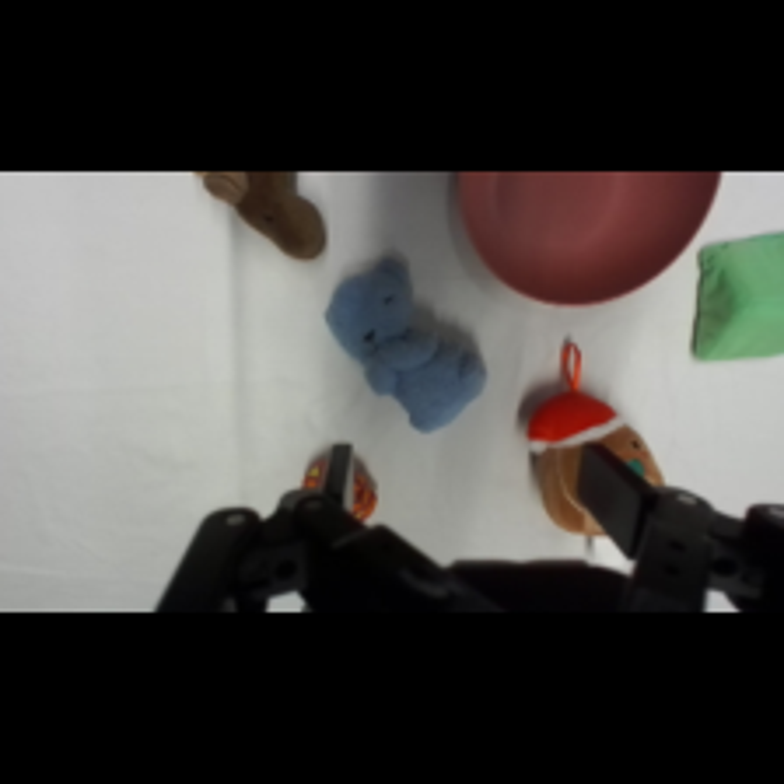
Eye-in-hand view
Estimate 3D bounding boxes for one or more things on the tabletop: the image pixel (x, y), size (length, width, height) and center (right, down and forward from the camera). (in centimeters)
blue teddy bear: [369, 316]; [13.7, 7.5, 6.6]; [1.3, -3.7, 34.6] cm

